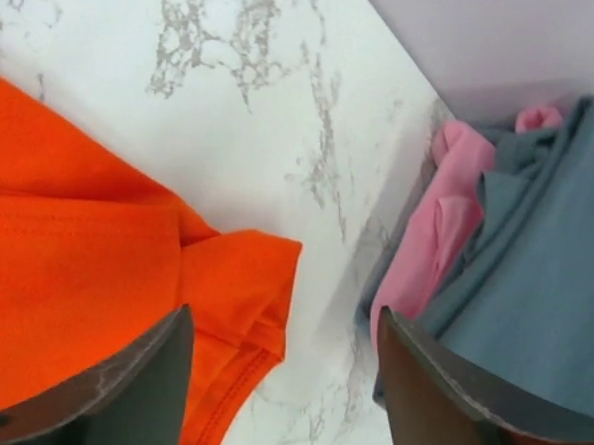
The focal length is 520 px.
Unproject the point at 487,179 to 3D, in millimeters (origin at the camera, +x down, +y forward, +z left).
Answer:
(-23, 284, -103)

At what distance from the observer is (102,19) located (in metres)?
0.227

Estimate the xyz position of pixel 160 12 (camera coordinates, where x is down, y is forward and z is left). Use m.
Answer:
(-0.097, 0.243, 0.063)

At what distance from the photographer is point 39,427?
0.225 ft

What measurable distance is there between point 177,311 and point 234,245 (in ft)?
0.334

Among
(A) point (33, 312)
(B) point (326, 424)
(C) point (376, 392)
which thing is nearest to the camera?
(A) point (33, 312)

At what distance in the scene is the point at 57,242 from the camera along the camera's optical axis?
8.21 inches

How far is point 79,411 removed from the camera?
3.04 inches

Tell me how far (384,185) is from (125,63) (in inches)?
7.05

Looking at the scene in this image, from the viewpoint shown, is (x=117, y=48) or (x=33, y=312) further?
(x=117, y=48)

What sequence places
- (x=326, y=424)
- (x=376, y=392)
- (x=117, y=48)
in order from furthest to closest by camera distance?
(x=326, y=424) > (x=376, y=392) > (x=117, y=48)

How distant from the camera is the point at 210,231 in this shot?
0.240 m

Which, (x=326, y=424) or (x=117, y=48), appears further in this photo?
(x=326, y=424)

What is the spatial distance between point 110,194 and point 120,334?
2.39 inches

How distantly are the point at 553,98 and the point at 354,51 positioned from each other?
0.128 metres

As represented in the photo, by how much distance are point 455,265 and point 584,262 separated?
0.242ft

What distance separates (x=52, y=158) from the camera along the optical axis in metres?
0.210

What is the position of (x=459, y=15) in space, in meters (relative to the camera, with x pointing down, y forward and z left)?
(-0.120, 0.307, -0.094)

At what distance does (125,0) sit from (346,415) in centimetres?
26.7

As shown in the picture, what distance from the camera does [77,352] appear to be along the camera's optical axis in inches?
8.33

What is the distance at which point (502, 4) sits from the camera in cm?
28.8

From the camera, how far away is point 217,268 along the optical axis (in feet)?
0.782

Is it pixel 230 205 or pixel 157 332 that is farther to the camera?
pixel 230 205
